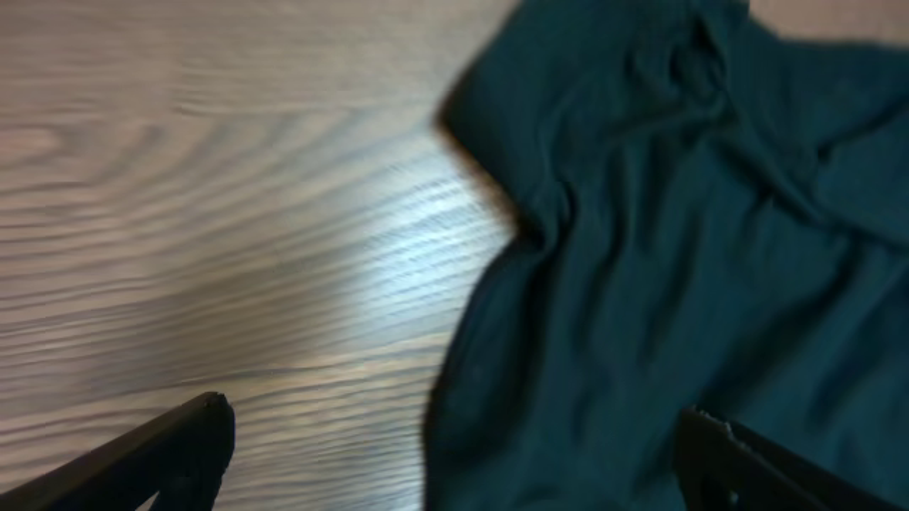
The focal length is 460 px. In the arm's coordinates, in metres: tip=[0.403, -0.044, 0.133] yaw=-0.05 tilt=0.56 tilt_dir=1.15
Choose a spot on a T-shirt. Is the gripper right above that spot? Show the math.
T-shirt: at (689, 141)
Going straight down, the gripper lands at: (390, 341)
Gap right in the image ≈ 0.177 m
Gap up in the image ≈ 0.117 m
Image right, in the arm's axes = (cos(yaw), sin(yaw)) = (cos(-0.05), sin(-0.05)) = (0.999, -0.050)
Image up, in the arm's axes = (-sin(yaw), cos(yaw)) = (0.050, 0.999)
Move = gap right × image right + gap up × image up = 0.177 × (0.999, -0.050) + 0.117 × (0.050, 0.999) = (0.183, 0.108) m
New position = tip + move = (0.403, -0.044) + (0.183, 0.108) = (0.586, 0.064) m
Length of the move = √(0.183² + 0.108²) = 0.212 m
Lined up (within 0.02 m)? 0.212 ≥ 0.02, so no
